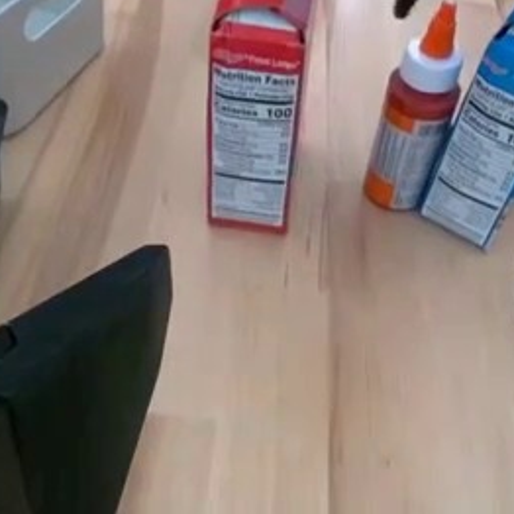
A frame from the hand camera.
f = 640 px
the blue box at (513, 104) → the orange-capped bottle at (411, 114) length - 5.1 cm
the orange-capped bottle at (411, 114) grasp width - 3.3 cm
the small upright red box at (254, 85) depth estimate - 25.8 cm
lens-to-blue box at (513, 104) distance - 26.8 cm
